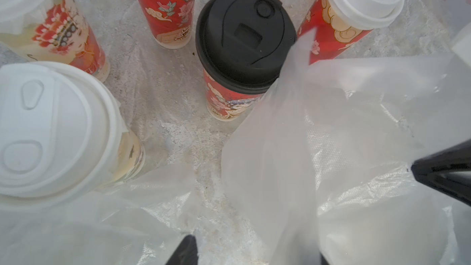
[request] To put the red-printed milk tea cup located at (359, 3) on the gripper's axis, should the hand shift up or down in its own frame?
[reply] up
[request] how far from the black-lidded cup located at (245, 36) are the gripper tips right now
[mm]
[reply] 136 mm
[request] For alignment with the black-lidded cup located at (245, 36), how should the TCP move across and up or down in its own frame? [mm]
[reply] left 4 mm, then up 60 mm
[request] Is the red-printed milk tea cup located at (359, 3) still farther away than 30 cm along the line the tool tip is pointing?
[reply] nope
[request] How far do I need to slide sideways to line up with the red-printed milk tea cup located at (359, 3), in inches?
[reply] right 4.3 in
